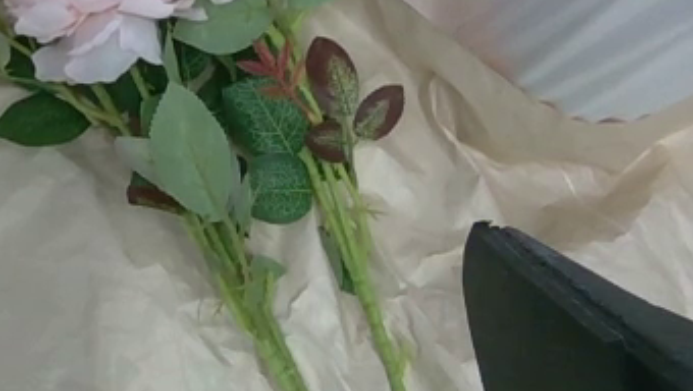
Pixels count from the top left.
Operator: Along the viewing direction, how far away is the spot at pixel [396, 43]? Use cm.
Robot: 42.1
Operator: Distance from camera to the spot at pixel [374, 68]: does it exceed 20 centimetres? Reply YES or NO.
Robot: YES.
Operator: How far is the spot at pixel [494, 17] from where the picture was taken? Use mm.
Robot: 384
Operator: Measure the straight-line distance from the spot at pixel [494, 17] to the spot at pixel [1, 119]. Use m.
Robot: 0.213
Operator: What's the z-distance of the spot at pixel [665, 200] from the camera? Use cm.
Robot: 42.9
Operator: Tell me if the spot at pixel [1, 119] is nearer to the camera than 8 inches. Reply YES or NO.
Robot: NO.
